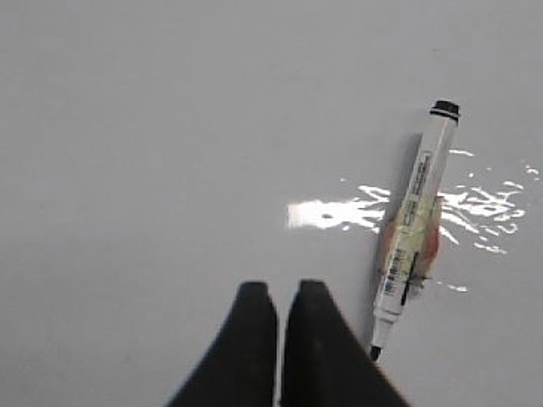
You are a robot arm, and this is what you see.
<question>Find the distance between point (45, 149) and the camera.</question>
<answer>It's roughly 393 millimeters from the lens.</answer>
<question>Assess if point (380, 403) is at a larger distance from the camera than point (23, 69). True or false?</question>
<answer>false</answer>
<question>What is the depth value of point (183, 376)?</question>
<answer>389 millimeters from the camera.</answer>
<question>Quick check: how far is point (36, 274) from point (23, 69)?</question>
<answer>110 millimeters or so.</answer>
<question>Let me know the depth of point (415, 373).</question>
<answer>Somewhere near 396 millimeters.</answer>
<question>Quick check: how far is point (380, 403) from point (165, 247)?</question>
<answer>That's roughly 316 millimeters.</answer>
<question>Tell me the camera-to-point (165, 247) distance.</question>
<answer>Somewhere near 392 millimeters.</answer>
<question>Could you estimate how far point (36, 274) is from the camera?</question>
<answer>I'd say 389 millimeters.</answer>
